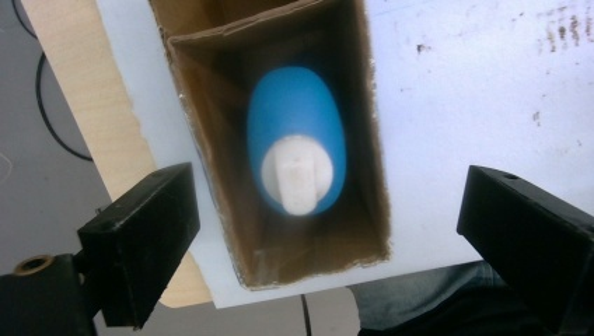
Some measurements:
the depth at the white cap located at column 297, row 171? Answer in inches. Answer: 5.0
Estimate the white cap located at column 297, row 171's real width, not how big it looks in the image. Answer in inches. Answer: 1.3
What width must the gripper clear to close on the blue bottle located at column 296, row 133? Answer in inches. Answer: 2.0
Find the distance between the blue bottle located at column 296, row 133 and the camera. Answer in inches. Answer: 5.7
